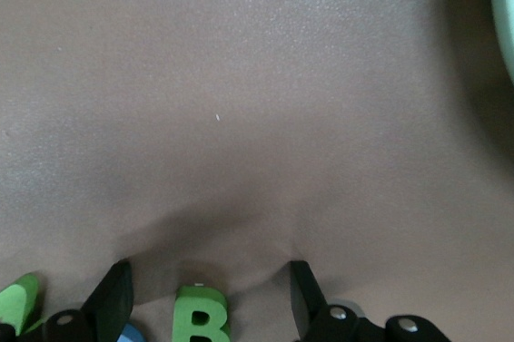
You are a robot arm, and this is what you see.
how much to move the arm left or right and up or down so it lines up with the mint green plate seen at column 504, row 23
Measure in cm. 9.3 centimeters right; 10.4 centimeters up
